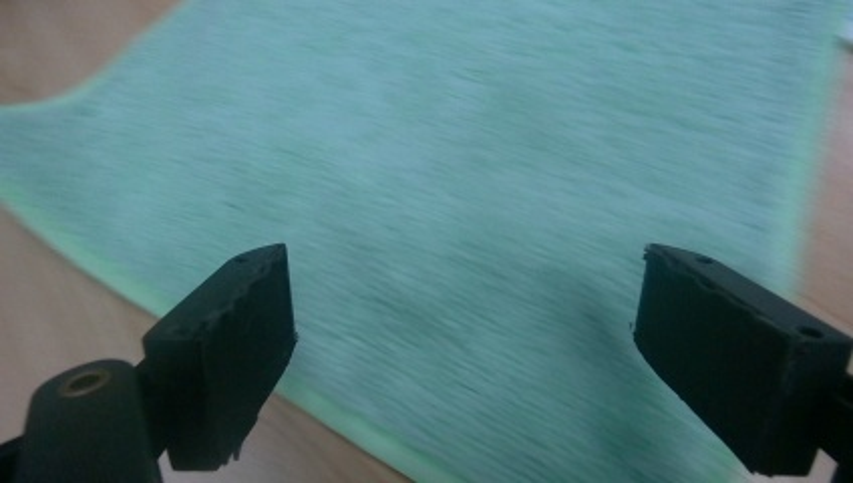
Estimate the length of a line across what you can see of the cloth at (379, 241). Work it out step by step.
True size ≈ 23.6 cm
Edges: (51, 241), (797, 241)
Apparent size = 797 - 51 = 746 px
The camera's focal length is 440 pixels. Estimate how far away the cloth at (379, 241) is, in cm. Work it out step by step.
Distance from the camera = focal length · true size / apparent size = 440 · 23.6 / 746 = 13.9 cm
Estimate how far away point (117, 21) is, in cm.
19.7
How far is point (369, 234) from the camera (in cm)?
13.8
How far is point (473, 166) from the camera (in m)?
0.15
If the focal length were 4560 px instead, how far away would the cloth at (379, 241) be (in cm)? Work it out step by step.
Distance from the camera = focal length · true size / apparent size = 4560 · 23.6 / 746 = 144.3 cm
